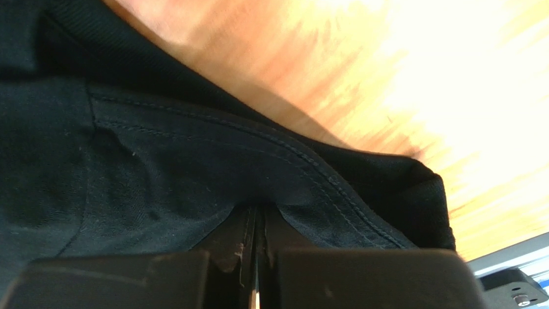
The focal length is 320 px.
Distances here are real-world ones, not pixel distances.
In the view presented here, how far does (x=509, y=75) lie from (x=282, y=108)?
0.081 m

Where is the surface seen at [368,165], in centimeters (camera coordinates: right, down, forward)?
(4.1, 0.5, 14.1)

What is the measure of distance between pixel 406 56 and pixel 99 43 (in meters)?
0.098

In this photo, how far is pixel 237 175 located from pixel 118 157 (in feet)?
0.154

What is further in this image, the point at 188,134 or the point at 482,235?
the point at 482,235

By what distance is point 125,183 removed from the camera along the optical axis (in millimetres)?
127

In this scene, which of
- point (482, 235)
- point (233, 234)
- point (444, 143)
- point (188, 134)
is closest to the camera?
point (233, 234)

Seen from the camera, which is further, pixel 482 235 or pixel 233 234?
pixel 482 235

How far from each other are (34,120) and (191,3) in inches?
2.79

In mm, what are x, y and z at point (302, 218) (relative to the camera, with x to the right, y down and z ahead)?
(12, 28, 139)

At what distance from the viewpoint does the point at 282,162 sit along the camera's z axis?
0.122 m

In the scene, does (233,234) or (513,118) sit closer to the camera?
(233,234)

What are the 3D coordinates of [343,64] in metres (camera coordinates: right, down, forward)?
(0.023, -0.030, 0.106)

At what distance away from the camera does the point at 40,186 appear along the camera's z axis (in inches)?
4.85

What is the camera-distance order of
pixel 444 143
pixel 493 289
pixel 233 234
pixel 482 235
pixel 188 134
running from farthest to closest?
1. pixel 493 289
2. pixel 482 235
3. pixel 444 143
4. pixel 188 134
5. pixel 233 234

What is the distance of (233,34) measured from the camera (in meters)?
0.096

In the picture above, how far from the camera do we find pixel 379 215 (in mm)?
156

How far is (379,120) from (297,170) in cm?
3.7

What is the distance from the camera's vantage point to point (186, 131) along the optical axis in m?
0.113

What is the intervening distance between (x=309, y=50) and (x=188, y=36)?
38 millimetres

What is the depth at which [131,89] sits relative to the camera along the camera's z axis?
0.105 m

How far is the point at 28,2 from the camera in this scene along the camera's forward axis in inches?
3.32

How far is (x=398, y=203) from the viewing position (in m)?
0.151
